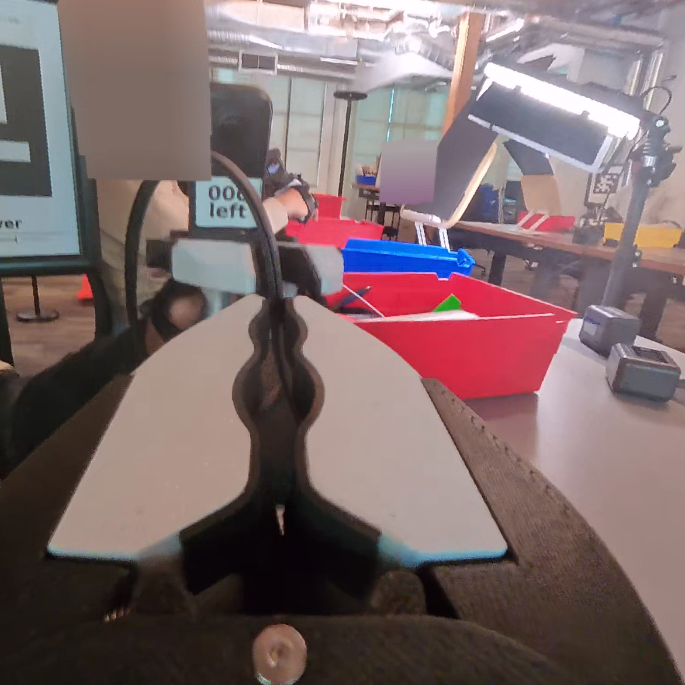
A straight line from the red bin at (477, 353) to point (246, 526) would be 19in long.
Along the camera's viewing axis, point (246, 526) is 3in out.
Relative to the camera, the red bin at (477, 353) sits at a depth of 21in.
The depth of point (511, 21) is 198in.
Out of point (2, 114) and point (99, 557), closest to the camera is point (99, 557).
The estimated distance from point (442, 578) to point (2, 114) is 24in.
